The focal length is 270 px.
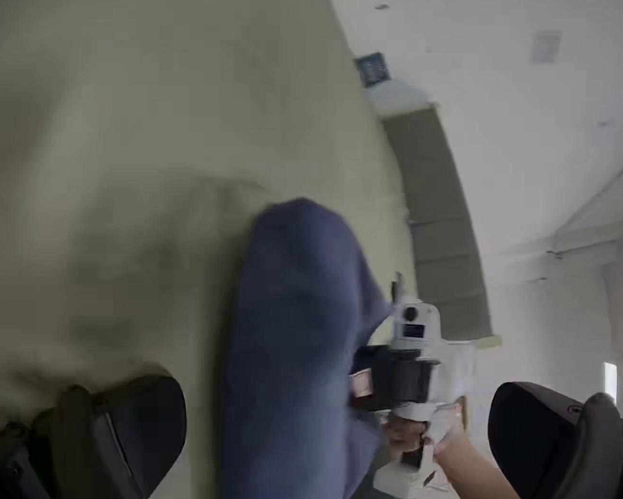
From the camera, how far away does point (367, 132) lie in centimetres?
64.3

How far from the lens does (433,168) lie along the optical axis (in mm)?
1068

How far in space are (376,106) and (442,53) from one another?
17.79 inches

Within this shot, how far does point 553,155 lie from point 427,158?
154.5 centimetres

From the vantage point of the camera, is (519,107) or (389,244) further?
(519,107)

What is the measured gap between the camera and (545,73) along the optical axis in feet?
2.853

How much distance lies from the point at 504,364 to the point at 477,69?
4169 mm

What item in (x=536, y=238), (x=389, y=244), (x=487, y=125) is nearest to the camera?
(x=389, y=244)

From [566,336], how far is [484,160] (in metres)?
3.602

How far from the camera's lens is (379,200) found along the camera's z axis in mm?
583

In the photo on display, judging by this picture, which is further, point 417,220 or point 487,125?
point 487,125

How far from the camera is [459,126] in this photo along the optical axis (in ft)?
4.565

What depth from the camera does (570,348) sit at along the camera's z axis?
2706mm

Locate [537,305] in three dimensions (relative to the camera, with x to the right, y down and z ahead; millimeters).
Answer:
(3633, 914, 3280)

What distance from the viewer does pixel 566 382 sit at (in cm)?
255.7

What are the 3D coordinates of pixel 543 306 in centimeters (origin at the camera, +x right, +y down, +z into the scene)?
(374.3, 92.4, 322.9)

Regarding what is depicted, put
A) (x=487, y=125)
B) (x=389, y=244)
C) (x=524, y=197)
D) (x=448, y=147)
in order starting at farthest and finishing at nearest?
(x=524, y=197), (x=487, y=125), (x=448, y=147), (x=389, y=244)

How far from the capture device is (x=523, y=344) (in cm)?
319.6

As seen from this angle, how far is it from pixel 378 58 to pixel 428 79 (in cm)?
29.7

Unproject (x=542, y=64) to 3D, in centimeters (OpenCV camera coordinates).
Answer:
(115.5, -98.8, 81.8)

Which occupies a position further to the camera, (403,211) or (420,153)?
(420,153)

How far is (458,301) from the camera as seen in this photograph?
34.75 inches

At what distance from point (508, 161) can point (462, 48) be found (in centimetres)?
118.9
